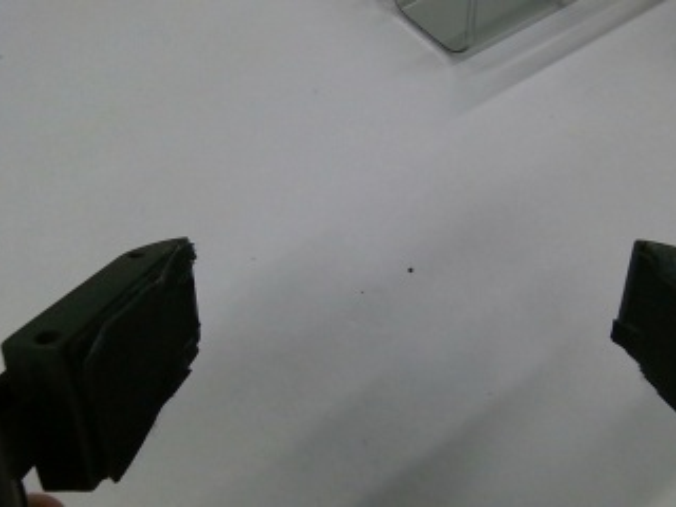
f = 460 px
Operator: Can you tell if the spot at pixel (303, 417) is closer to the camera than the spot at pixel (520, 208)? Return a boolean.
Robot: true
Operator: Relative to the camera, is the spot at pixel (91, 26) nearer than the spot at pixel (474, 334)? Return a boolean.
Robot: false
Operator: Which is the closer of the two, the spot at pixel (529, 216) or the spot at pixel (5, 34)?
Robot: the spot at pixel (529, 216)
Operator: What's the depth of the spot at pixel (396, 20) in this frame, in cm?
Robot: 21.4 cm
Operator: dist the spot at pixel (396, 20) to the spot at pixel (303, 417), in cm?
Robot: 18.1 cm
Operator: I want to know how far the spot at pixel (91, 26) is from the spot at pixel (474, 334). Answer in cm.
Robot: 24.9 cm
